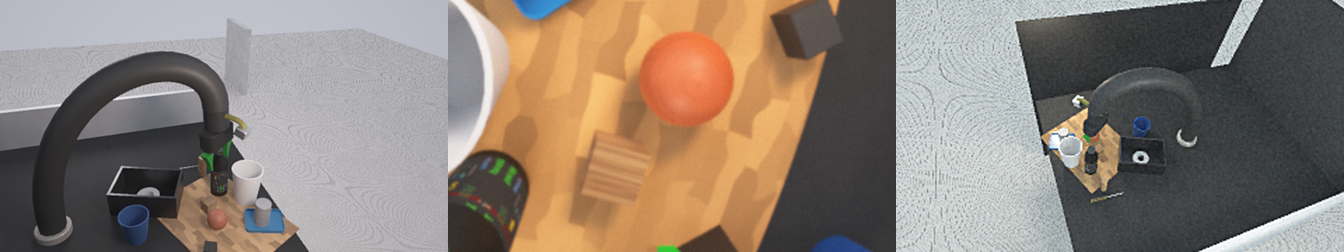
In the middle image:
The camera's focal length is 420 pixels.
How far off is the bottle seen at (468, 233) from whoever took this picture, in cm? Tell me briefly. The bottle seen at (468, 233) sits 15.8 cm from the camera.
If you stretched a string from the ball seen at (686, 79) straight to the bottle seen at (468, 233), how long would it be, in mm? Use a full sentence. The ball seen at (686, 79) and the bottle seen at (468, 233) sit about 133 mm from each other.
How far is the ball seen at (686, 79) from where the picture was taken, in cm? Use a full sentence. The range from the camera to the ball seen at (686, 79) is 22.2 cm.
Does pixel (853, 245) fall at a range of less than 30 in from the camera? yes
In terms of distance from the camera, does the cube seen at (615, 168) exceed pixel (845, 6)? no
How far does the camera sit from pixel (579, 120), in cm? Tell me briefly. Measured from the camera, pixel (579, 120) is 27.1 cm away.
